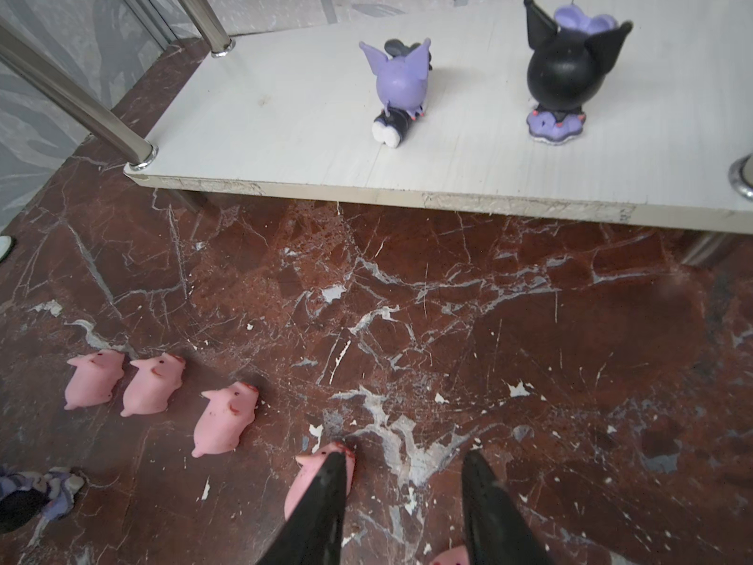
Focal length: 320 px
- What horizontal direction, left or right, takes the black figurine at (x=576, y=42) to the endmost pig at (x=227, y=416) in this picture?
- left
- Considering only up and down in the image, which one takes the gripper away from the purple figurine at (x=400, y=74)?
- down
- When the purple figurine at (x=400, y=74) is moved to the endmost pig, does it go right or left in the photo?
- left
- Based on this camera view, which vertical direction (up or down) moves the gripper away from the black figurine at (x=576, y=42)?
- down
